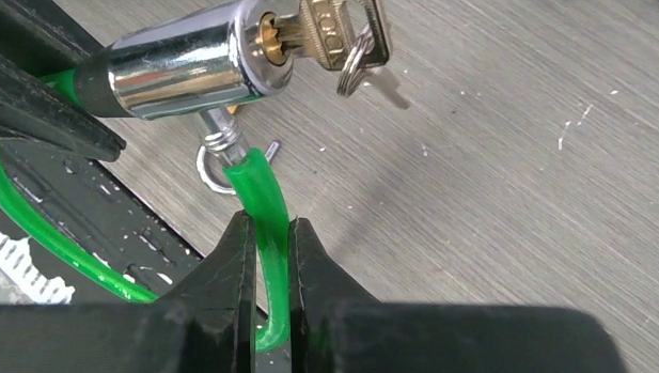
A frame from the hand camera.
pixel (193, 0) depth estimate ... 36.9 centimeters
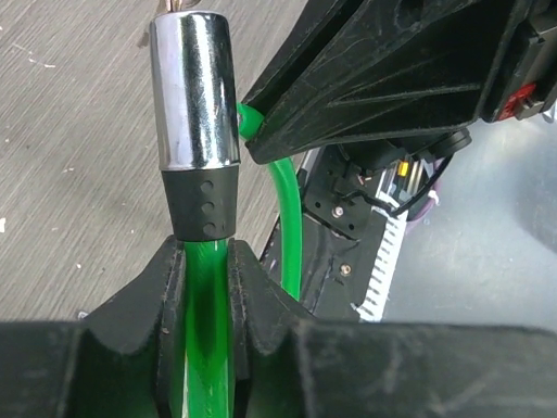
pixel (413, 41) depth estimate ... 14.2 centimeters
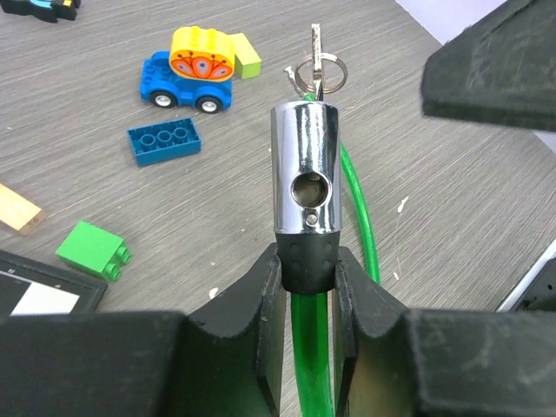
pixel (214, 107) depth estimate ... 42.5 centimeters
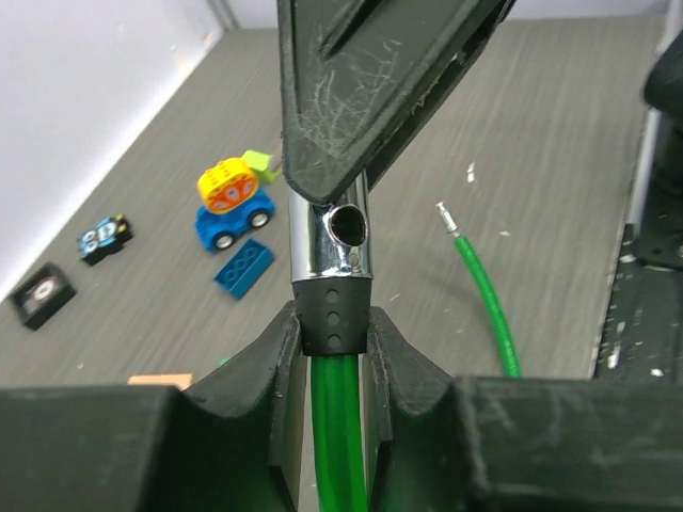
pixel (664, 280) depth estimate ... 37.5 centimeters
